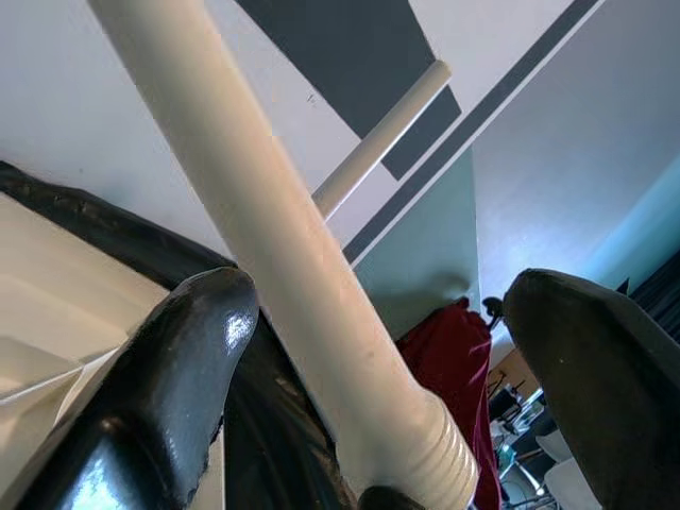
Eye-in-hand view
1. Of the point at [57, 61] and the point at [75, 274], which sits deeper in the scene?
The point at [57, 61]
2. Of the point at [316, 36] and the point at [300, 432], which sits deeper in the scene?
The point at [316, 36]
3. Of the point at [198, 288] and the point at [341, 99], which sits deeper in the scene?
The point at [341, 99]
